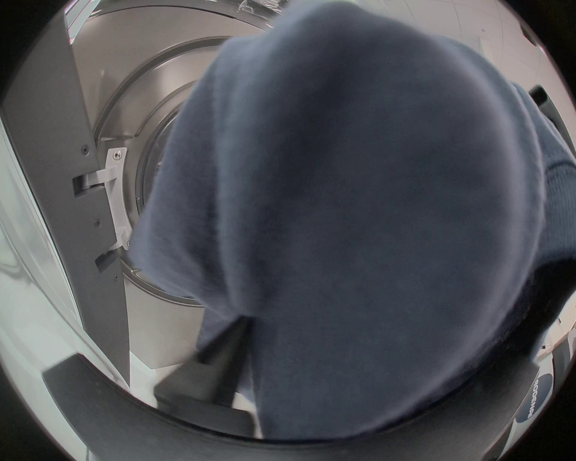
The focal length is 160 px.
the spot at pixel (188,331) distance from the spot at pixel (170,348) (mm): 84
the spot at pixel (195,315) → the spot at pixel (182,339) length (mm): 91
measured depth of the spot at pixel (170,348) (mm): 254
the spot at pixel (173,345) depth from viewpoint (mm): 256
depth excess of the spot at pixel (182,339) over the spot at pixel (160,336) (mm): 40
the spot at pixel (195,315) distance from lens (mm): 263
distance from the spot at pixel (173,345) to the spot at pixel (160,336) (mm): 56
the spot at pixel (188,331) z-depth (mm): 269
